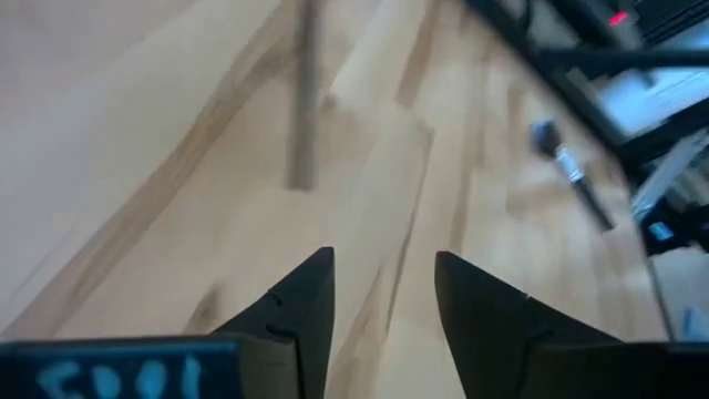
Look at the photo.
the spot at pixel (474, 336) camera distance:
7.9 centimeters
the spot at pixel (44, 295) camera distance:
11.2 centimeters
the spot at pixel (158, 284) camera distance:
13.2 centimeters
